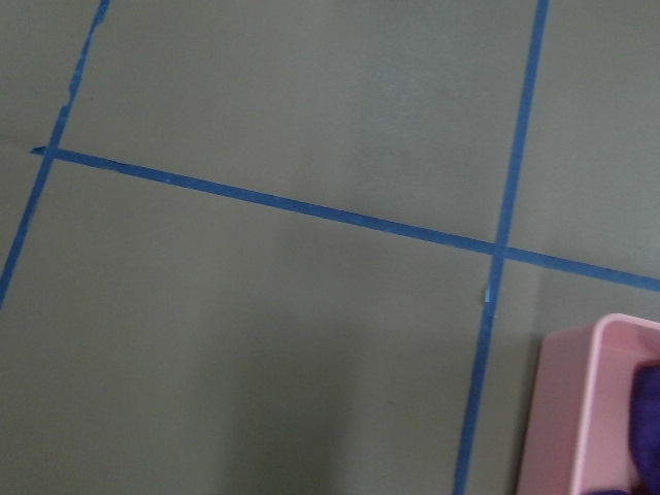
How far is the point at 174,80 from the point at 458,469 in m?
0.403

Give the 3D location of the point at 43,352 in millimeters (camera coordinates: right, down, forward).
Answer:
(-237, 88, 393)

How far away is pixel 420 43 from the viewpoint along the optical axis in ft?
1.395

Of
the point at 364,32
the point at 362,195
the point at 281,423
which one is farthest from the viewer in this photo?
the point at 364,32

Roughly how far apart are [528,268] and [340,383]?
0.177 m

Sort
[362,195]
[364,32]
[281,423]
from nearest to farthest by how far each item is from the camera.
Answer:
[281,423] → [362,195] → [364,32]

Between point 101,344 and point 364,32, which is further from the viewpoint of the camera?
point 364,32

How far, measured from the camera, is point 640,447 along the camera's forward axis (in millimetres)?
346

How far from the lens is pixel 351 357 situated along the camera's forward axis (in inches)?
14.98

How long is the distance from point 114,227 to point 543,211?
362mm

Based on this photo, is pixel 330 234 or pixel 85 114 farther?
pixel 85 114

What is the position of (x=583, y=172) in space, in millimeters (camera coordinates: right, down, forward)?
(211, -61, 399)

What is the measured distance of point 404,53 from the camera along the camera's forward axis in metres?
0.424

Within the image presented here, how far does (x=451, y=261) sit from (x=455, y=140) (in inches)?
4.12

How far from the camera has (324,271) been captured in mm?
393

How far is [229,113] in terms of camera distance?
1.383ft

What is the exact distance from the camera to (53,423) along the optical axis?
1.257ft

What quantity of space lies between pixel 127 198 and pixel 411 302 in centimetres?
25.8

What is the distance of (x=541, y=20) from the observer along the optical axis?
425mm

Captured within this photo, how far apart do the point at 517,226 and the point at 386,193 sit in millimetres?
111

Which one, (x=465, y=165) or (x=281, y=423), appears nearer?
(x=281, y=423)

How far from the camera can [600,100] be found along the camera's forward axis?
410 millimetres

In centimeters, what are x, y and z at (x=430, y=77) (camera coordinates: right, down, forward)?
(8.7, -14.8, 41.9)
